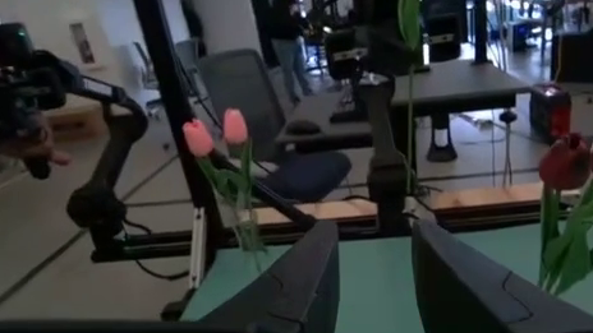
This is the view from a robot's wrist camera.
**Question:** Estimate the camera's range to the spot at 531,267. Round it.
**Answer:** Close to 63 cm.

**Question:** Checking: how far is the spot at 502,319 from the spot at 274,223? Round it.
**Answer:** About 85 cm, straight-line.

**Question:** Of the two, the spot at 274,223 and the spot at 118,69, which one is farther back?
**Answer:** The spot at 118,69 lies farther out.

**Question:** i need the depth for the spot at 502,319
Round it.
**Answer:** Looks like 6 cm.

